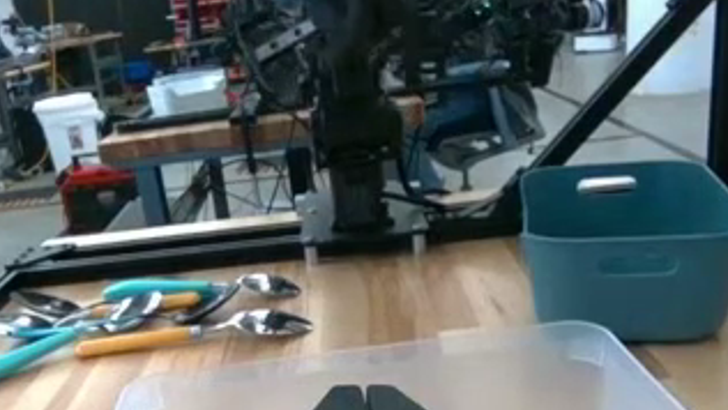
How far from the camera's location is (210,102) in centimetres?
202.1

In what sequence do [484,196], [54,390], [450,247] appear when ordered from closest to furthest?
[54,390], [450,247], [484,196]

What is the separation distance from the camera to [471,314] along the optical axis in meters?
0.591

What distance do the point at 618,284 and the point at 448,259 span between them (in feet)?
0.755

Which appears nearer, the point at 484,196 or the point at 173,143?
the point at 484,196

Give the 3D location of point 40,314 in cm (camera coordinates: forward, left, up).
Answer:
(64.7, 29.4, -9.8)

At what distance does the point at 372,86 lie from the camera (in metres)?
0.707

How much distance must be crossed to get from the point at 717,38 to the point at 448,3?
0.280 meters

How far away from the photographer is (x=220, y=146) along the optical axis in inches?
69.04

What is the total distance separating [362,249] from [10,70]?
4765 millimetres

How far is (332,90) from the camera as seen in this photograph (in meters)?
0.707

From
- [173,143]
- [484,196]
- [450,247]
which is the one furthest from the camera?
[173,143]

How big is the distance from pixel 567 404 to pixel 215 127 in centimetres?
147.9

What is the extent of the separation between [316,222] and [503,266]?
20.4 centimetres

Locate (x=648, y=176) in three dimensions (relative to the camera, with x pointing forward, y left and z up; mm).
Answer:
(659, -239, 22)

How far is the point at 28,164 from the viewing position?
5.121 metres

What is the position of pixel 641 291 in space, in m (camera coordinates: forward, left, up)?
(0.502, -0.181, -0.058)

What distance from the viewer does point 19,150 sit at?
5062mm

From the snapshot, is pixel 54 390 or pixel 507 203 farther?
pixel 507 203

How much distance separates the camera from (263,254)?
2.490 feet

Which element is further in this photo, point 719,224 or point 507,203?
point 507,203

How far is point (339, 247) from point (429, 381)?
13.66 inches

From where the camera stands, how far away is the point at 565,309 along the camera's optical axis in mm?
524
